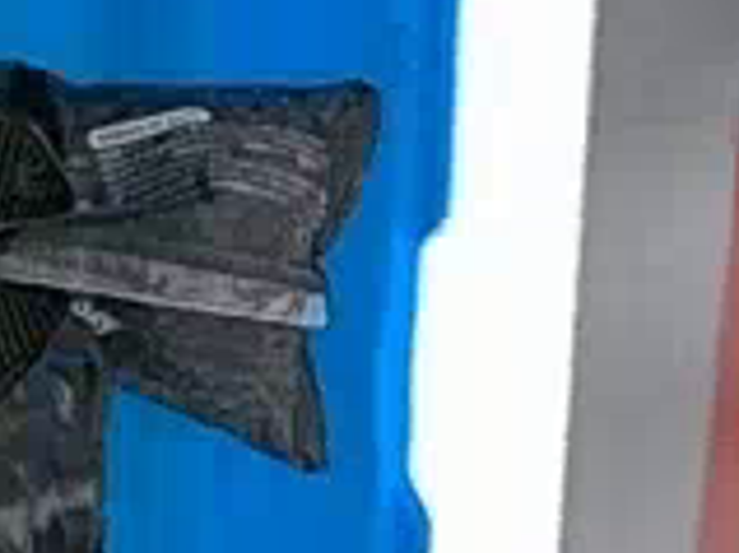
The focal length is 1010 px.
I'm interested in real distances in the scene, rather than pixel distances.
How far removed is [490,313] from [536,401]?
0.067m

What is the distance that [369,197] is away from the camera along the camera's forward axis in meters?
0.278

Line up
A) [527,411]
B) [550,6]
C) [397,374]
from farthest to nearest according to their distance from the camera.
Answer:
[527,411]
[550,6]
[397,374]

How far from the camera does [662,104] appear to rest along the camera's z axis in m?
2.002

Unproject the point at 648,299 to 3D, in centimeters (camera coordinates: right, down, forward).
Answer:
(59.5, 4.9, 214.1)

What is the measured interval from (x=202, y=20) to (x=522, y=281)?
20.3cm

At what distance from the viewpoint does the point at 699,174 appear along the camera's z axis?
7.135 ft

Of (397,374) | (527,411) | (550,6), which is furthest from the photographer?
(527,411)

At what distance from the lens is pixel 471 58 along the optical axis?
0.381 metres

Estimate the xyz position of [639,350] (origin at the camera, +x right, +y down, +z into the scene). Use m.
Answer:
(0.579, 0.159, 2.158)

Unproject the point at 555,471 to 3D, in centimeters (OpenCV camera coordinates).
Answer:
(9.2, 9.6, 49.7)

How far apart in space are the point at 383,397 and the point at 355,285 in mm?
33

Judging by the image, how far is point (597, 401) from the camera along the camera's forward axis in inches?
81.86

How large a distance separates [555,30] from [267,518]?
0.235m

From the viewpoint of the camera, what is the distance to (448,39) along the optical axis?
262mm

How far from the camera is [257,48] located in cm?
28.7

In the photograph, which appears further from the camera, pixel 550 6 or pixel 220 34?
pixel 550 6

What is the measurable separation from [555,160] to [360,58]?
0.192 m

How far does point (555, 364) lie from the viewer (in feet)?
1.561

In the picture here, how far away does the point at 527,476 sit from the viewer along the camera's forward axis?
1.567ft

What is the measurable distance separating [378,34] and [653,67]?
5.904ft

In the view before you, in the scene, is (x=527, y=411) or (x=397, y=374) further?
(x=527, y=411)
